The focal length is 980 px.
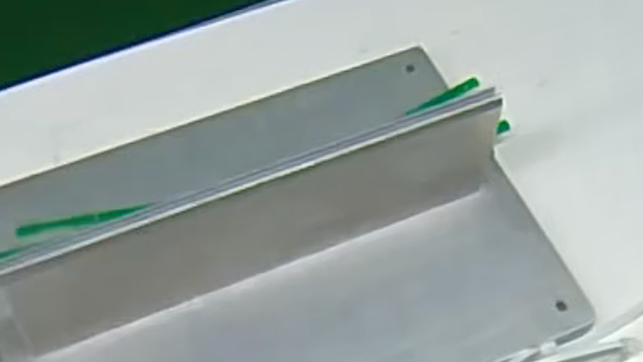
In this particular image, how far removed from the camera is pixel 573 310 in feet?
1.146

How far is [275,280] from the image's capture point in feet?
1.145

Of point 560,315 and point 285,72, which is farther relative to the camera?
point 285,72

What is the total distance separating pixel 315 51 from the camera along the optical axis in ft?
1.376

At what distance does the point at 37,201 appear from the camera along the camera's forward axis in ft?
1.226

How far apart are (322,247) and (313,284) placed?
16mm

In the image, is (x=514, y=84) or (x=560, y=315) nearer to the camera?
(x=560, y=315)

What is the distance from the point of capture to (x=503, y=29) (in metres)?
0.428

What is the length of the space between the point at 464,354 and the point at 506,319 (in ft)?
0.068

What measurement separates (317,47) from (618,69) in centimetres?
12.9

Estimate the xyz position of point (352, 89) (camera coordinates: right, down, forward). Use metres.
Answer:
(0.013, -0.037, 0.403)

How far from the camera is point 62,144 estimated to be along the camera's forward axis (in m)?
0.396

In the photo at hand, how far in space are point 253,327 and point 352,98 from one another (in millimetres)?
109

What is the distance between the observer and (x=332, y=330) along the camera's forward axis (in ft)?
1.123

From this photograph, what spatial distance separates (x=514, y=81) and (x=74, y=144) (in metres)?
0.184

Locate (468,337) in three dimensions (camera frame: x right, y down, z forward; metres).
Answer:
(0.052, 0.055, 0.343)

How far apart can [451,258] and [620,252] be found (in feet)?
0.219

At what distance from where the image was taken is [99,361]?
335 millimetres

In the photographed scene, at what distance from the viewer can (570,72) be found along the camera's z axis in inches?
16.58

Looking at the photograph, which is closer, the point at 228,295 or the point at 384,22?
the point at 228,295

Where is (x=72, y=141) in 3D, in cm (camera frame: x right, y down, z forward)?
(-10.1, -1.6, 39.7)
